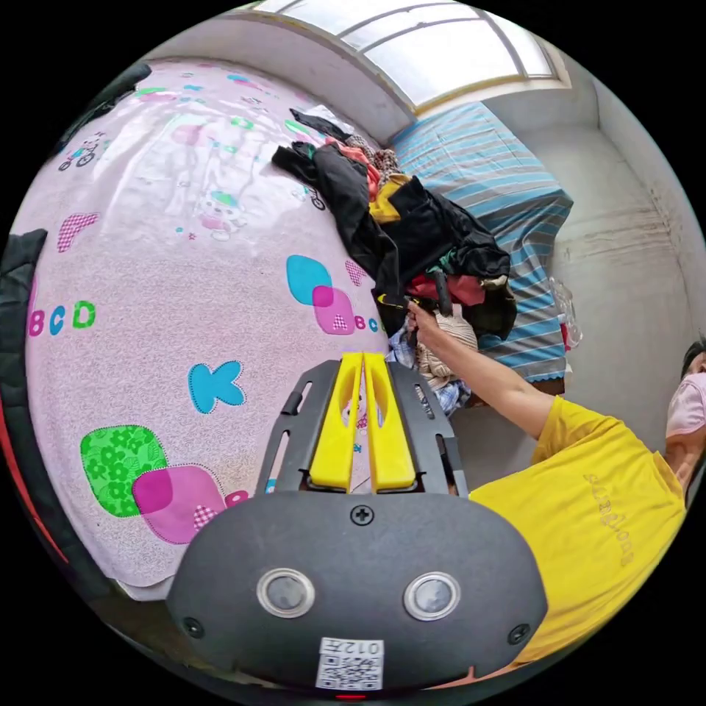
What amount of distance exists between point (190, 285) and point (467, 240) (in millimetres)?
930

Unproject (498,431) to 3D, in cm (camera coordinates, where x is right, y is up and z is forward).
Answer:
(118.3, -60.2, 142.9)

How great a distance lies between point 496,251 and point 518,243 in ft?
1.428

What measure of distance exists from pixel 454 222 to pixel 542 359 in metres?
0.869

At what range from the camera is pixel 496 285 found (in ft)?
2.200

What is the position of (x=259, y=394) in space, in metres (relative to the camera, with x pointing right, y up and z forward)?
(-0.170, -0.062, 0.337)

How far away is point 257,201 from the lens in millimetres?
387

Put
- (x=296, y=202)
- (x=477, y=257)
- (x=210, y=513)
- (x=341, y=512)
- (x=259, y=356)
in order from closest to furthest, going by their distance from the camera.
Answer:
(x=341, y=512) < (x=210, y=513) < (x=259, y=356) < (x=296, y=202) < (x=477, y=257)

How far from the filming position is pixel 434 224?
0.693m

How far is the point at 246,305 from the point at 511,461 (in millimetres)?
2051

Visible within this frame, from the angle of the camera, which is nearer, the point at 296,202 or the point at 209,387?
the point at 209,387

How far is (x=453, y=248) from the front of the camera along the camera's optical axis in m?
0.736

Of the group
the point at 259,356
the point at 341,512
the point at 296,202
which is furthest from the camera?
the point at 296,202

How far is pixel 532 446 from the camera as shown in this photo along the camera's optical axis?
1.211 metres

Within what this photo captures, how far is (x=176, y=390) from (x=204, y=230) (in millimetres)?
299

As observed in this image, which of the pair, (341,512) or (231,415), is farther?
(231,415)

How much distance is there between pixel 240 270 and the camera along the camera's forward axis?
343 millimetres

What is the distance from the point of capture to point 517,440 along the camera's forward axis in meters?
1.310

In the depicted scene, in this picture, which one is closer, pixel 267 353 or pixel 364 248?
pixel 267 353

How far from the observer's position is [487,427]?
149.9 cm

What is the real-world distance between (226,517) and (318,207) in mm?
739

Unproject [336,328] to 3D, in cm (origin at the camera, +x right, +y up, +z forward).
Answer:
(-5.1, 7.7, 50.9)

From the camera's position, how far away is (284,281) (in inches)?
16.54
